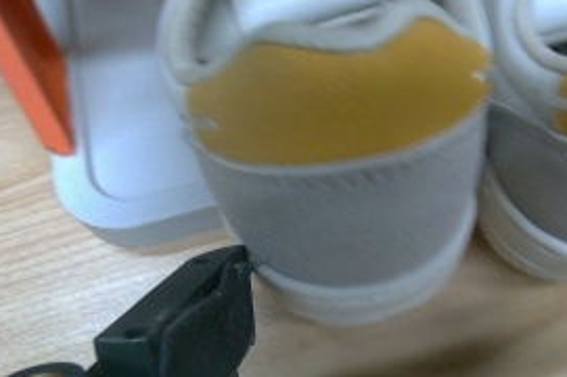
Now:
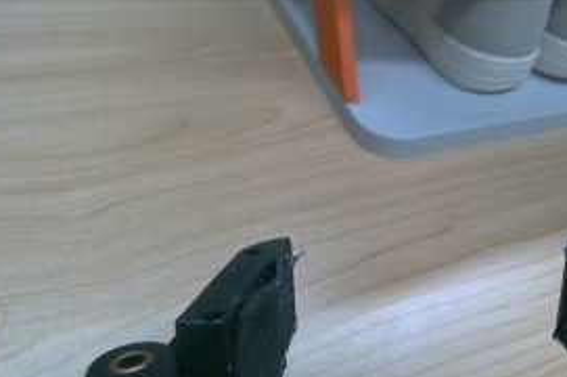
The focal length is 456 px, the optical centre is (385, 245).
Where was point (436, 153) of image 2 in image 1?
[214, 231]
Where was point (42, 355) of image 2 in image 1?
out of view
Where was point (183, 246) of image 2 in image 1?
out of view
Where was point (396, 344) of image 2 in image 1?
out of view
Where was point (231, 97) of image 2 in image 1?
out of view
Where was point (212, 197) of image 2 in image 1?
out of view
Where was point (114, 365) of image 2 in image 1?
on the gripper
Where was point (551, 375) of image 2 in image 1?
out of view
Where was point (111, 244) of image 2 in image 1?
out of view
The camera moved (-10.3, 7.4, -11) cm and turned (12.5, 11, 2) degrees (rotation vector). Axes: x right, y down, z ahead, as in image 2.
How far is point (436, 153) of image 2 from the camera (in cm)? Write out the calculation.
Same point in image 1: (214, 231)
Lens distortion: small
Without the rotation = (214, 231) rotated by (-12.5, -11, -2) degrees = (101, 344)
Disparity in x = 101 - 436 = -335 px
Pixels from centre = 101 - 385 = -284 px
Depth = (focal length * move right - pixels from centre * move ahead) / disparity = (456 * (-10.3) - (-284) * (-11)) / (-335) = (-4696.8 - 3124) / (-335) = -7820.8 / (-335) = 23.3 cm
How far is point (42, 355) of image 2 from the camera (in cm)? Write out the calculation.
Same point in image 1: out of view, so can't triangulate
Depth ~ 13.9 cm
